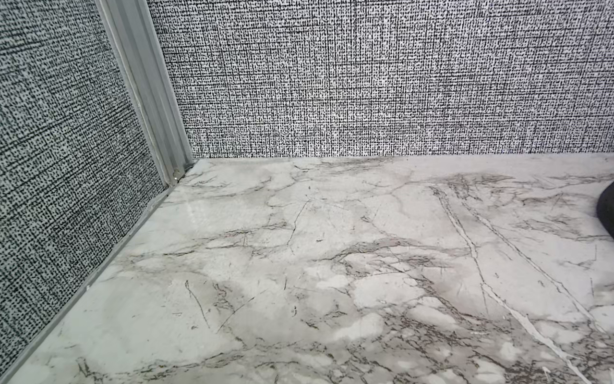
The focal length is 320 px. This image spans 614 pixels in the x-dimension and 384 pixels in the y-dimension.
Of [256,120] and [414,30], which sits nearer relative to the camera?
[414,30]

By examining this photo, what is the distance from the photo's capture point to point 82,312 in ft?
0.911

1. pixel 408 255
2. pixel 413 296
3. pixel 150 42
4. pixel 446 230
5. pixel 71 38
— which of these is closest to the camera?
pixel 413 296

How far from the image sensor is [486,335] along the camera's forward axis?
21.7 cm

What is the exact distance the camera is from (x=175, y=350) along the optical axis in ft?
0.776

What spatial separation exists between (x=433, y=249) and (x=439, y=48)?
28.4 centimetres

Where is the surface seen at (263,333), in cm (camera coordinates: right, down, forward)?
(-3.2, 10.2, 24.0)

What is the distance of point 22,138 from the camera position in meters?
0.334

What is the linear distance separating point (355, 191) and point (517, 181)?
19.8cm

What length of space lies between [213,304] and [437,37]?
41.7cm

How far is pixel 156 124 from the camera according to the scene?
20.09 inches

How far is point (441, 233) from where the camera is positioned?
1.029ft

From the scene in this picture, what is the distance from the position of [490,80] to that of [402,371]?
0.407 m

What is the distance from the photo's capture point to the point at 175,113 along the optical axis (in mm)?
520

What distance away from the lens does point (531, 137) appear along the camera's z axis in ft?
1.525

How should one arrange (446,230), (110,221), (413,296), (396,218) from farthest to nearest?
(110,221) → (396,218) → (446,230) → (413,296)

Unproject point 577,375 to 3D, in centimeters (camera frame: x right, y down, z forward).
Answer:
(17.5, 11.0, 18.5)

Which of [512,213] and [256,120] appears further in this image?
[256,120]

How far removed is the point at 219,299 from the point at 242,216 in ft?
0.382

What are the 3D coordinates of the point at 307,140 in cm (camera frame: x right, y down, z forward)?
(0.5, -7.4, 52.1)

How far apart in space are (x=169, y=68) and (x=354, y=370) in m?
0.479

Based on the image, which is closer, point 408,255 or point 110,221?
point 408,255

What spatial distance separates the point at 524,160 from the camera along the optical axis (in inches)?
16.48
